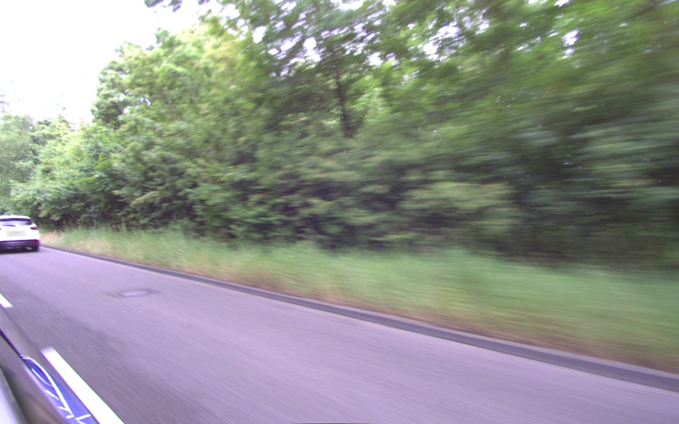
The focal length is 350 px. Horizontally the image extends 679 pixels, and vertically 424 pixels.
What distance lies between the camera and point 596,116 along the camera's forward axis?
5510 mm

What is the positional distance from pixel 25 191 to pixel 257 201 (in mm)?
22883

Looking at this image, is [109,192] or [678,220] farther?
[109,192]

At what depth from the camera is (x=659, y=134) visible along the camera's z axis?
443cm

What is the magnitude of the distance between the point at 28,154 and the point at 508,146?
1343 inches

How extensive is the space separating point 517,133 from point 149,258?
1019 centimetres

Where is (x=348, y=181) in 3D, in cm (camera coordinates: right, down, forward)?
(32, -66, 807)

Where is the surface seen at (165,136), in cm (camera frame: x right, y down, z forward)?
(-669, -288, 1397)

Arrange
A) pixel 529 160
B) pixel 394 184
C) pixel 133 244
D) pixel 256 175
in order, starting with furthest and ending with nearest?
1. pixel 133 244
2. pixel 256 175
3. pixel 394 184
4. pixel 529 160

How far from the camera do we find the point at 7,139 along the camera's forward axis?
26255mm

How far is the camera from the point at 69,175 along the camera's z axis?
2012 centimetres

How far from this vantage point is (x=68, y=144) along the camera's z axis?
76.5ft

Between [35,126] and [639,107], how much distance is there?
37.5 meters

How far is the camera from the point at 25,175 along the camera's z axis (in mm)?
27252

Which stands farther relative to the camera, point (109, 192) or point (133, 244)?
point (109, 192)

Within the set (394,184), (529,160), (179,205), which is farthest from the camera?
(179,205)

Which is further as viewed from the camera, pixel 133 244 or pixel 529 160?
pixel 133 244

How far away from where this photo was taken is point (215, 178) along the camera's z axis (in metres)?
10.8

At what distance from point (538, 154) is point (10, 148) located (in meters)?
35.1

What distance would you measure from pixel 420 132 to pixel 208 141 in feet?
24.1

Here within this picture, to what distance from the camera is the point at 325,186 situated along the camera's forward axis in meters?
8.44

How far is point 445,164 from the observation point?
22.4 ft

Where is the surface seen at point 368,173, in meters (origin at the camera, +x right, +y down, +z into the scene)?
(0.77, -0.82, 7.97)
